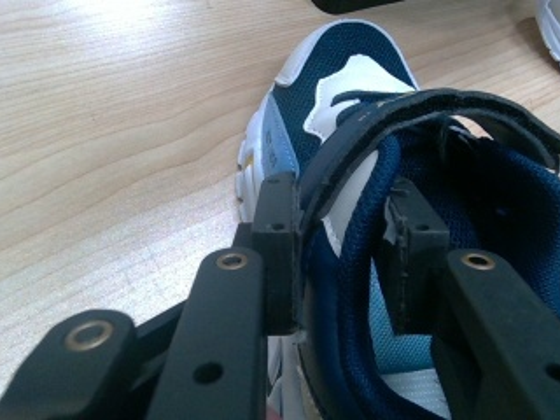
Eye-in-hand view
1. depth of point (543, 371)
Approximately 4.7 cm
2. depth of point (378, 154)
Approximately 9.8 cm
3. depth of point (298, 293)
Approximately 8.6 cm
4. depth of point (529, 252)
Approximately 9.6 cm
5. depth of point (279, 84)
Approximately 16.6 cm
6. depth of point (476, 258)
Approximately 7.3 cm
